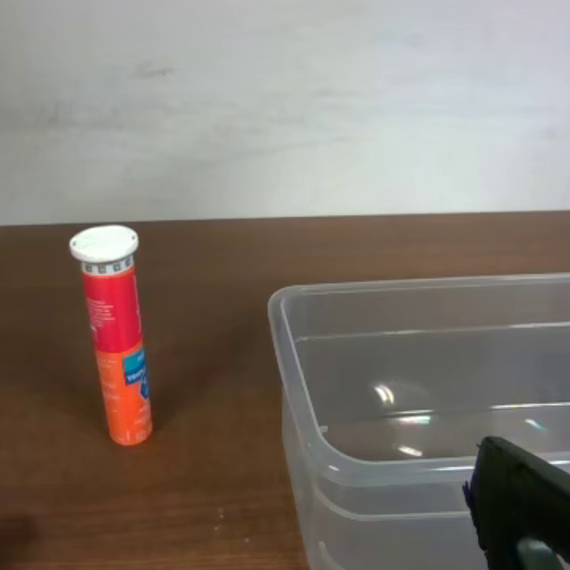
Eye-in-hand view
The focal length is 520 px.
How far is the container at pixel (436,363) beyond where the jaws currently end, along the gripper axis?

Looks like 19.8 centimetres.

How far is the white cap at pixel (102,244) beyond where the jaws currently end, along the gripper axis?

Looks like 17.4 centimetres.

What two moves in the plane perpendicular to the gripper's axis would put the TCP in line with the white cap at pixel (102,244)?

Aligning the claw with the white cap at pixel (102,244) in the tool frame takes 6.4 centimetres to the left and 2.4 centimetres down.

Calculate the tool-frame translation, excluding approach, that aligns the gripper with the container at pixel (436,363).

It's 13.1 centimetres to the right and 11.3 centimetres down.

